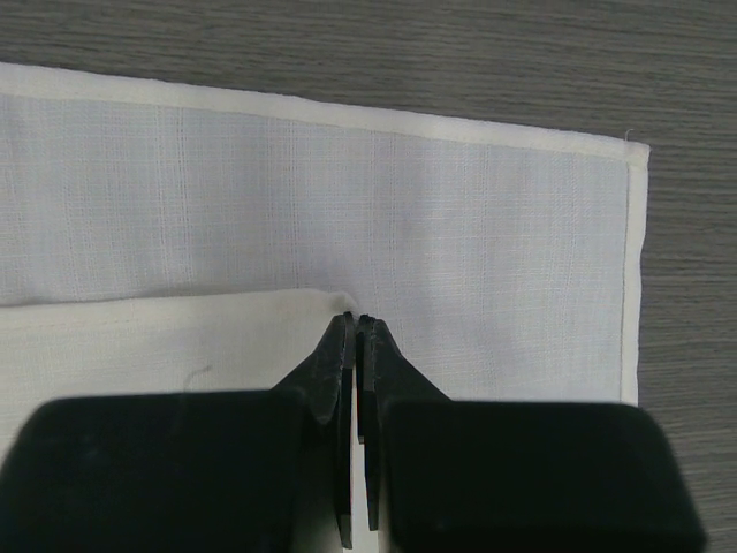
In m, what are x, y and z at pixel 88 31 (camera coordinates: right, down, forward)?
(-0.092, -0.080, 0.146)

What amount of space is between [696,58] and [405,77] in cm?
12.8

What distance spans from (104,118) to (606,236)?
7.80 inches

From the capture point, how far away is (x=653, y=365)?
0.204m

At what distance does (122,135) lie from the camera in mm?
152

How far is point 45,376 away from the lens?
6.20 inches

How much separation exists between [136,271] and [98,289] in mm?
15

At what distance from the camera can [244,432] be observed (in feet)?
0.107

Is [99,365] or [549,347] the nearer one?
[99,365]

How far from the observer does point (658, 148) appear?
0.191 meters

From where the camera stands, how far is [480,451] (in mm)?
32

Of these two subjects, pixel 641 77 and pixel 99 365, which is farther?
pixel 641 77

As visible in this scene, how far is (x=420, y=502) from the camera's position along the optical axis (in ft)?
0.098

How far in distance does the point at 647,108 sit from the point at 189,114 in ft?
0.600

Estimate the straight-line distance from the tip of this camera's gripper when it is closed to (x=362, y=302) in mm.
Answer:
28

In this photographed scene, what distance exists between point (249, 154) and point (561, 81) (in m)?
0.126

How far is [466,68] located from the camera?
0.171 metres

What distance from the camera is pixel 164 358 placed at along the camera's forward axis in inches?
6.45

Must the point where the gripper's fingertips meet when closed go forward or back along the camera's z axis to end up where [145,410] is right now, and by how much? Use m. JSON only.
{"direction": "back", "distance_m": 0.116}

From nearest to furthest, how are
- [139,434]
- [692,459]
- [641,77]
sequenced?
[139,434] → [641,77] → [692,459]

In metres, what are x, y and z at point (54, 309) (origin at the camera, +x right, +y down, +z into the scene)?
(-0.110, 0.012, 0.155)

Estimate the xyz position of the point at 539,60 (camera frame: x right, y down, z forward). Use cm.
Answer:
(6.7, -8.5, 17.6)

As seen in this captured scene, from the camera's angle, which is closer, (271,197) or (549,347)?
(271,197)

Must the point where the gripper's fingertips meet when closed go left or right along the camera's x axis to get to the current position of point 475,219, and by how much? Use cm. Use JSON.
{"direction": "right", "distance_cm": 4.4}

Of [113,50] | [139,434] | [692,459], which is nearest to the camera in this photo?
[139,434]

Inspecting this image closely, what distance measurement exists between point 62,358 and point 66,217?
1.96 inches

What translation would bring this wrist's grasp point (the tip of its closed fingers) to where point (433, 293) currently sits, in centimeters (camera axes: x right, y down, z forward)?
(2.8, -1.1, 2.9)
